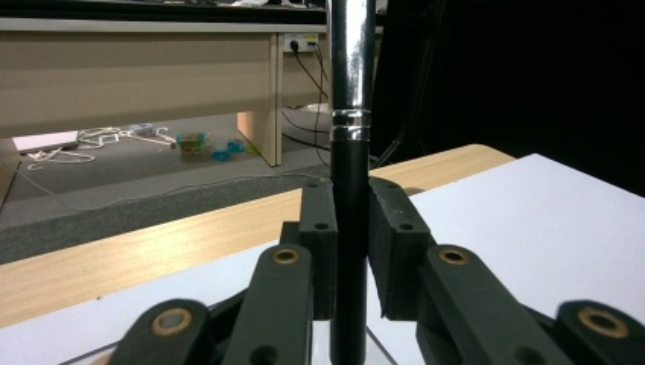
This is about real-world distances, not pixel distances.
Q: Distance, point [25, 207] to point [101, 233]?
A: Roughly 0.412 meters
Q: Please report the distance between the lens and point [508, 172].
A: Roughly 0.455 meters
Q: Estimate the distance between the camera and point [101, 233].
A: Roughly 1.298 meters
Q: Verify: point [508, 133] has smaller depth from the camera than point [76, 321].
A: No
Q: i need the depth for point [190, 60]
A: Roughly 1.354 meters
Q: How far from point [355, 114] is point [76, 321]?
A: Roughly 0.253 meters
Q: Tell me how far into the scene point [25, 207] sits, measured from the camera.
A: Roughly 1.394 meters
